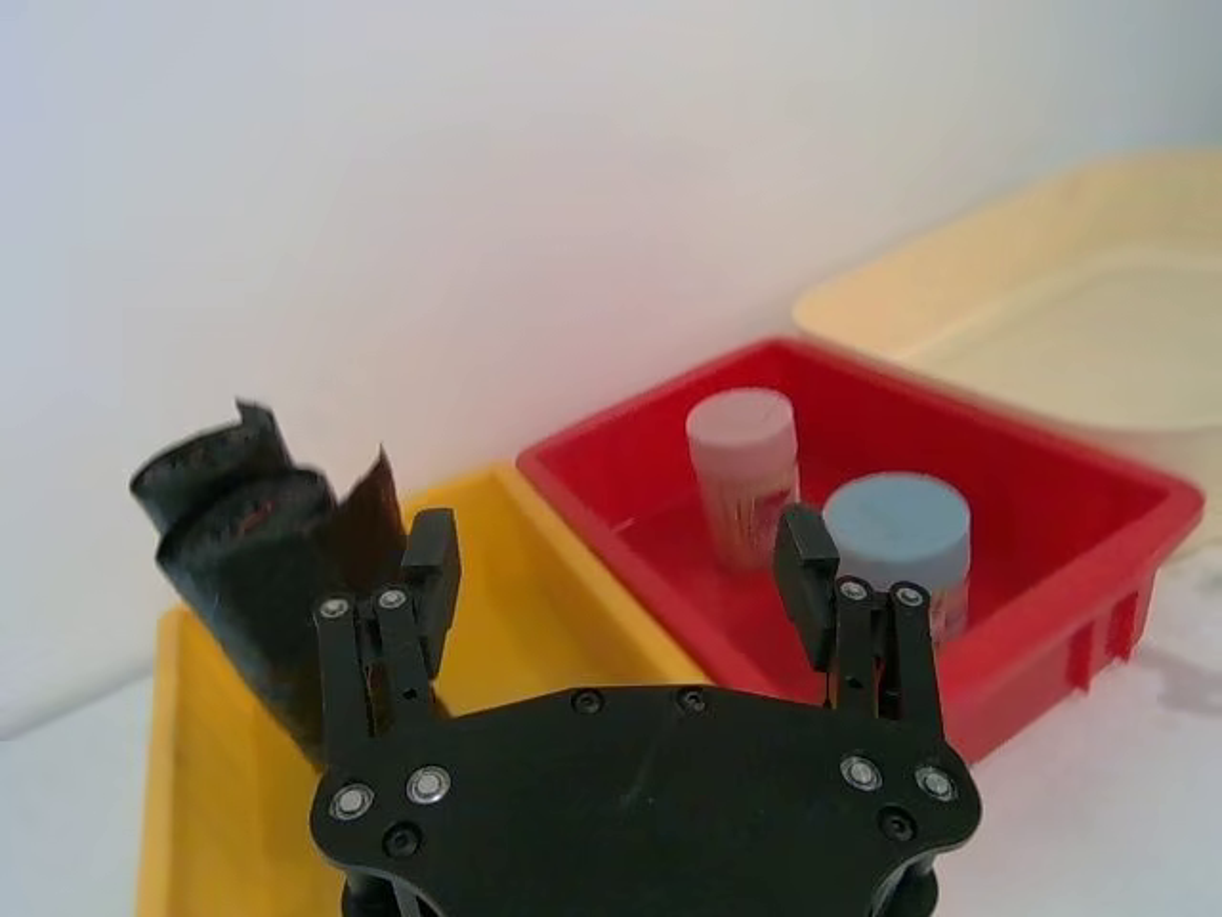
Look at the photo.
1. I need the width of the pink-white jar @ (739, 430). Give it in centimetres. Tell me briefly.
4cm
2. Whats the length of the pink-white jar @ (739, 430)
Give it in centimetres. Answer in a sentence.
I'd say 8cm.
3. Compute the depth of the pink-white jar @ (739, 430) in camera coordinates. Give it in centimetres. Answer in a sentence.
It's 34cm away.
